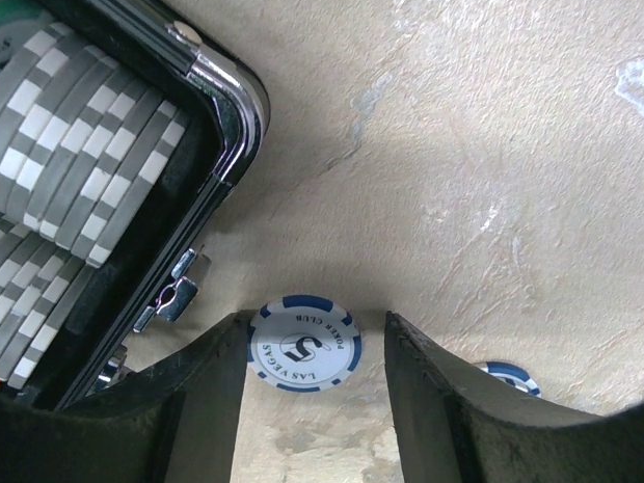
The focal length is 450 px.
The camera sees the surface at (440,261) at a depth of 5.5 inches.
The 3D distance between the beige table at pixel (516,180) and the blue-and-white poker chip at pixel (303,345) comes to 3.3 inches.
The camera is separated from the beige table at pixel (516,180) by 5.1 inches.
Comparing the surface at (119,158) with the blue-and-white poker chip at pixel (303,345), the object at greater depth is the blue-and-white poker chip at pixel (303,345).
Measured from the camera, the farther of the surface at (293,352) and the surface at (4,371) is the surface at (293,352).
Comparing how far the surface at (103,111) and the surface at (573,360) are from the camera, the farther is the surface at (573,360).
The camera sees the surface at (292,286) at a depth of 5.7 inches.
